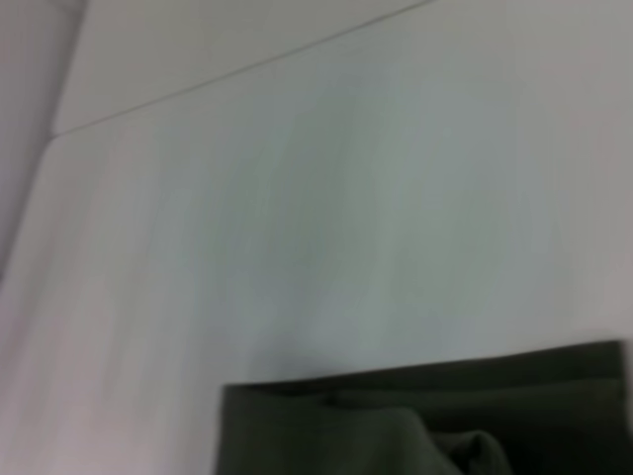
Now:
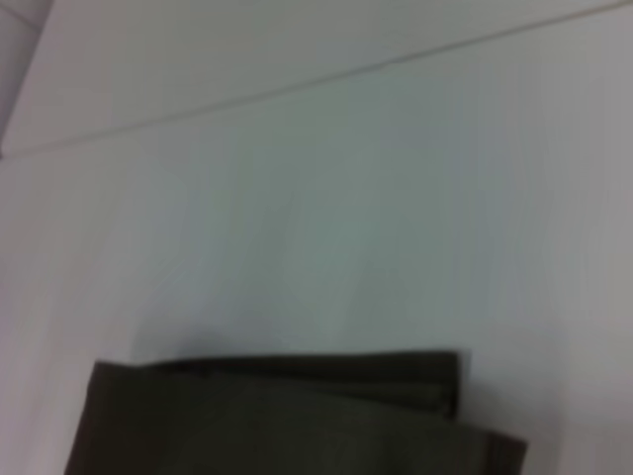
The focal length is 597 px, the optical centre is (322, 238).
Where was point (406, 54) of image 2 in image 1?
[371, 24]
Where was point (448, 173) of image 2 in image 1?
[399, 121]
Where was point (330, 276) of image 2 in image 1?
[313, 212]
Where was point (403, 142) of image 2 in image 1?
[367, 98]
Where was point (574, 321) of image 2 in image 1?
[482, 226]
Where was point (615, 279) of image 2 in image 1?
[512, 191]
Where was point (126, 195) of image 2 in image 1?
[156, 163]
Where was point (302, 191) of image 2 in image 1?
[291, 146]
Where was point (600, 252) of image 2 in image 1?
[503, 172]
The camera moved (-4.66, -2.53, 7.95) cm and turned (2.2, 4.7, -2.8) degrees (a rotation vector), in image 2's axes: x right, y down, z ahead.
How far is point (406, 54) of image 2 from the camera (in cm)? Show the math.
Match in image 1: (371, 24)
Lens distortion: small
Without the rotation = (371, 24) rotated by (-2.2, -4.7, 2.8) degrees = (331, 52)
Shift in x = 331 - 406 = -75 px
Pixels from centre = 331 - 322 = 9 px
Depth = (focal length × move right - pixels from centre × move ahead) / shift = (597 × (-4.66) - 9 × 7.95) / (-75) = (-2782.02 - 71.55) / (-75) = -2853.57 / (-75) = 38.0 cm
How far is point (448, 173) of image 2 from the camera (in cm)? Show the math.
Match in image 1: (399, 121)
Lens distortion: small
Without the rotation = (399, 121) rotated by (-2.2, -4.7, 2.8) degrees = (354, 148)
Shift in x = 354 - 448 = -94 px
Pixels from centre = 354 - 322 = 32 px
Depth = (focal length × move right - pixels from centre × move ahead) / shift = (597 × (-4.66) - 32 × 7.95) / (-94) = (-2782.02 - 254.4) / (-94) = -3036.42 / (-94) = 32.3 cm
